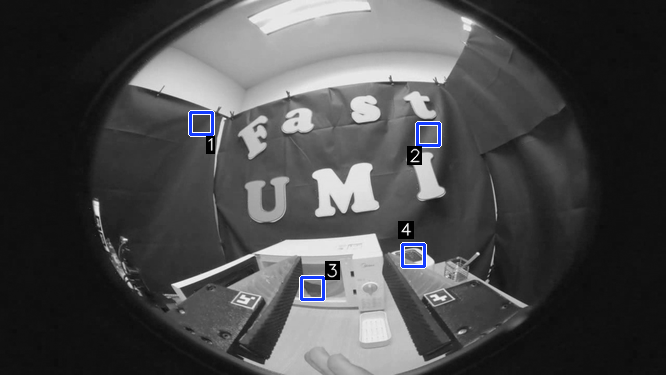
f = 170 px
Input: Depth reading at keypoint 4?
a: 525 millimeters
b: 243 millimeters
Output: a
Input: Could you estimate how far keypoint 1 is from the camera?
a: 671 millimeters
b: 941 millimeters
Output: b
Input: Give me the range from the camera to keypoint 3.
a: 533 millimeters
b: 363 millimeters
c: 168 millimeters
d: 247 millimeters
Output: a
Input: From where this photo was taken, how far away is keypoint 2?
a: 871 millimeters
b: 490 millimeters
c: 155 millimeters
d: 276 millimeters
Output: a
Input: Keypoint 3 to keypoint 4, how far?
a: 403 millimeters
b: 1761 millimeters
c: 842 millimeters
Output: a
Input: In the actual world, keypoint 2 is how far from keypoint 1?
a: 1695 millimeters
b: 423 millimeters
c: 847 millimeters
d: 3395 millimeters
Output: a
